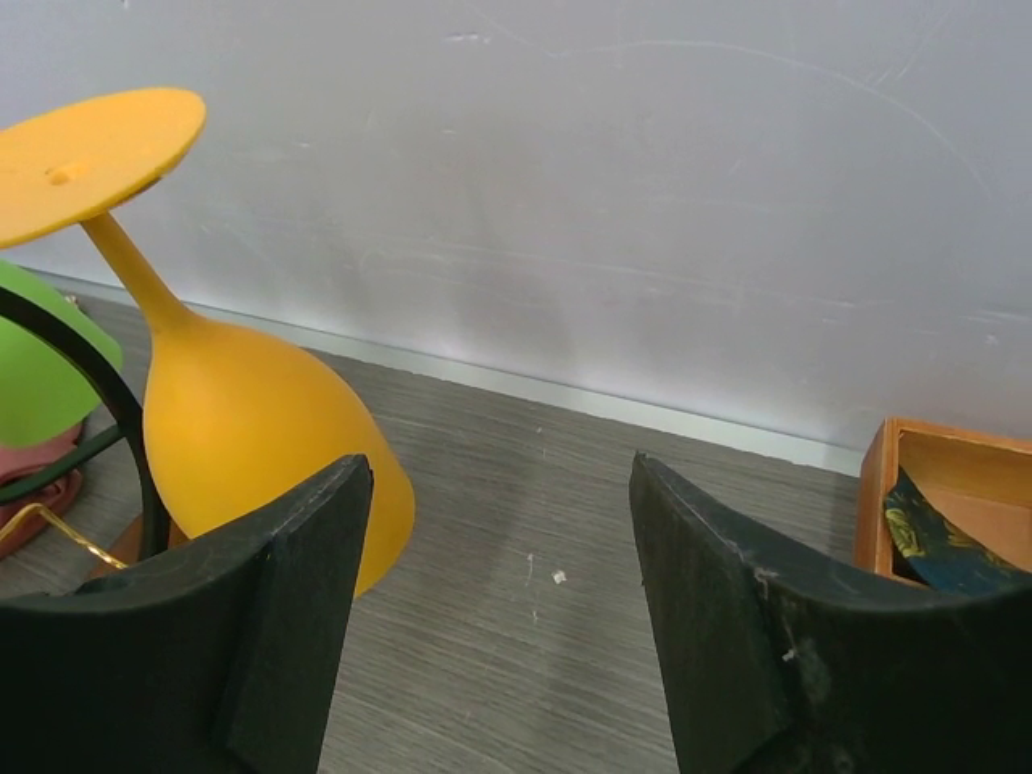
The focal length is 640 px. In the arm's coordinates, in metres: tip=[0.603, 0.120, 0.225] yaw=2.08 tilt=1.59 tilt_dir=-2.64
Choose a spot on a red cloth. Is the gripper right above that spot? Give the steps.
Red cloth: at (26, 458)
Going straight down, the gripper lands at: (561, 706)
Error right in the picture ≈ -0.343 m
Error up in the picture ≈ 0.157 m
Picture right, in the arm's axes = (cos(yaw), sin(yaw)) = (cos(2.08), sin(2.08)) = (-0.487, 0.873)
Picture up, in the arm's axes = (-sin(yaw), cos(yaw)) = (-0.873, -0.487)
Move = error right · picture right + error up · picture up = -0.343 · (-0.487, 0.873) + 0.157 · (-0.873, -0.487) = (0.030, -0.376) m
New position = tip + move = (0.603, 0.120) + (0.030, -0.376) = (0.633, -0.256) m
Distance to move = √(0.030² + (-0.376)²) = 0.377 m
Lined up (within 0.02 m)? 0.377 ≥ 0.02, so no
